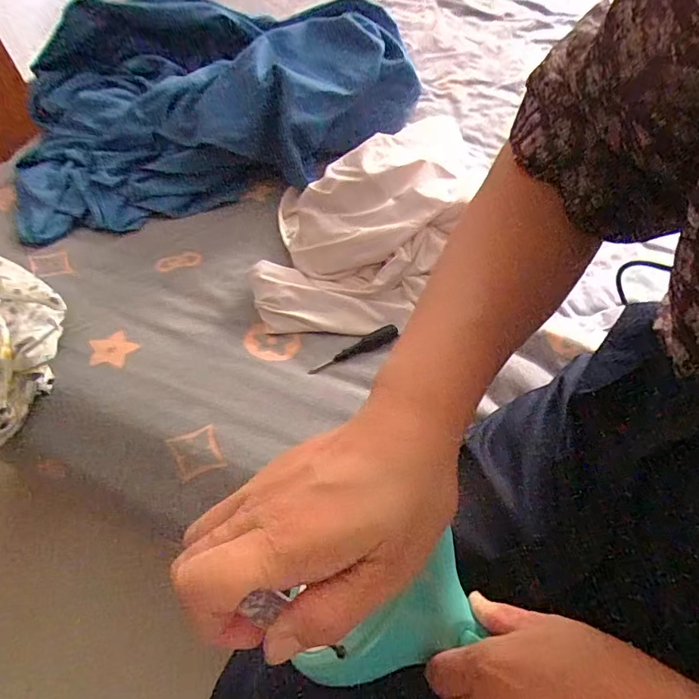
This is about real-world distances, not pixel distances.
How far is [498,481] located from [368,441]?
0.545 ft

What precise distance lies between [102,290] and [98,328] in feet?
0.204

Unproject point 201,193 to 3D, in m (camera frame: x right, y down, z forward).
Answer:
(-0.194, -0.205, 0.639)

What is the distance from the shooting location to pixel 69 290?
0.566m

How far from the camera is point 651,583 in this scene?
26.5 centimetres

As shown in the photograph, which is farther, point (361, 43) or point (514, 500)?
point (361, 43)

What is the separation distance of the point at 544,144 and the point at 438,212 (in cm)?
28.1

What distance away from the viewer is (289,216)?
2.050 ft

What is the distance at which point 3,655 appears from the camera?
0.755 meters

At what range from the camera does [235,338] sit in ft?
1.715

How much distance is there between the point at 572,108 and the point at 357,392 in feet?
1.037

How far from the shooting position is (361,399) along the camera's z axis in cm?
47.9

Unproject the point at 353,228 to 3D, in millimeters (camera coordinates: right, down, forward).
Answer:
(4, -134, 536)

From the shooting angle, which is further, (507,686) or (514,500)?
(514,500)

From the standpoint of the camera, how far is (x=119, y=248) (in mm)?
605

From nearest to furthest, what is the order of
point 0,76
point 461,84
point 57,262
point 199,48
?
point 57,262 → point 199,48 → point 461,84 → point 0,76

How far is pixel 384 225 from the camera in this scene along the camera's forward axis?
0.535 meters

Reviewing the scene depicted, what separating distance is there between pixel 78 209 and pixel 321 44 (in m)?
0.372

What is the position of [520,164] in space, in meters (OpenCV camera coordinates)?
(0.093, -0.100, 0.261)

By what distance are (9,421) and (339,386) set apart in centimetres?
32.8

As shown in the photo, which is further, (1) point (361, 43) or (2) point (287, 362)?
(1) point (361, 43)

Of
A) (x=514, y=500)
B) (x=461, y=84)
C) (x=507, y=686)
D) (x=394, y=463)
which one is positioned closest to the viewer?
(x=394, y=463)

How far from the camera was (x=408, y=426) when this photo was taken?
206mm
